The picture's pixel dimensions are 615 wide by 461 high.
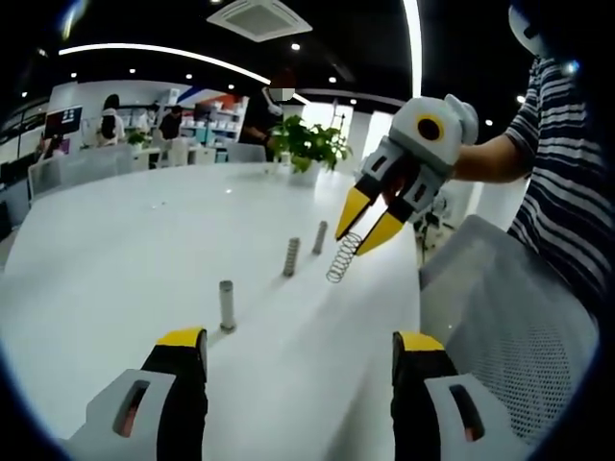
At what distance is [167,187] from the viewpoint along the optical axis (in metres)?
0.56

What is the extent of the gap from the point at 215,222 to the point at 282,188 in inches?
17.21

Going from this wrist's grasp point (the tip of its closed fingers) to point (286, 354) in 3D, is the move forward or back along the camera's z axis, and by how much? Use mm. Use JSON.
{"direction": "forward", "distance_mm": 50}

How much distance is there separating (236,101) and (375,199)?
5.54 m

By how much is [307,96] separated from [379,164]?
5714mm

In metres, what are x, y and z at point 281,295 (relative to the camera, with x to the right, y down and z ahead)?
(-0.028, 0.071, 0.241)

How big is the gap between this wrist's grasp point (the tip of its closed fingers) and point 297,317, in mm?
102

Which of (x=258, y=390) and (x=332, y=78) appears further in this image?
(x=332, y=78)

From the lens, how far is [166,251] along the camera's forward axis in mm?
263

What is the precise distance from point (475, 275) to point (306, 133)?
32.62 inches

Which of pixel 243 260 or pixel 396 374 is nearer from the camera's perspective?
pixel 396 374

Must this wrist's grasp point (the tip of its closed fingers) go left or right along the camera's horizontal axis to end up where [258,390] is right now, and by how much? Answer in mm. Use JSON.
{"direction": "left", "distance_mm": 40}

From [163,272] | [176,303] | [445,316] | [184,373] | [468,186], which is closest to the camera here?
[184,373]

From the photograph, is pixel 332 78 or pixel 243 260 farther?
pixel 332 78

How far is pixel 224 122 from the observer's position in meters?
4.16

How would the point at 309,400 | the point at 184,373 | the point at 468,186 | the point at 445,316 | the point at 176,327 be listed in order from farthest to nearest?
the point at 468,186 > the point at 445,316 > the point at 176,327 > the point at 309,400 > the point at 184,373

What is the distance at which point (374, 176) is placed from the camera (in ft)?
0.60

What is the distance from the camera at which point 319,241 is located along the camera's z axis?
0.35m

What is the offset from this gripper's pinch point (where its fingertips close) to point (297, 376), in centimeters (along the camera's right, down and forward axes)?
(-0.9, 6.1, 3.0)

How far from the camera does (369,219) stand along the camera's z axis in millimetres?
613

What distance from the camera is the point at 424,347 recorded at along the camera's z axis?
7.7cm

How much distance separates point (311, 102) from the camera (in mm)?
4597

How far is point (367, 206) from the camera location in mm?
173

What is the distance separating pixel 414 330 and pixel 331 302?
120mm

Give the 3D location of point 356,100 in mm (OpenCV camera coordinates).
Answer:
(1280, -3324, 3995)

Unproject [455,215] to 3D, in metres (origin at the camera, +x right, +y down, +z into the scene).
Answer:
(3.335, -0.485, 3.579)

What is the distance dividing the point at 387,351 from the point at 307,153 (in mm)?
842
